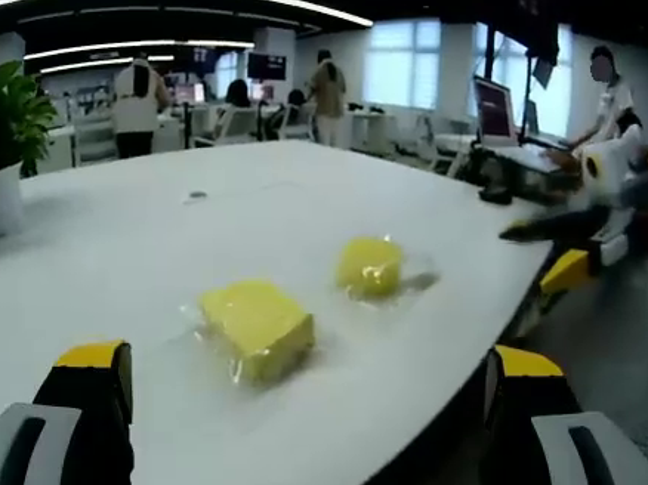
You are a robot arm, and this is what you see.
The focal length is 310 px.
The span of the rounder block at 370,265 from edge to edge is 6.9 cm.
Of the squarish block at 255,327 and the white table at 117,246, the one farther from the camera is the white table.
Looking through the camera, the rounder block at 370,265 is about 33.3 cm away.
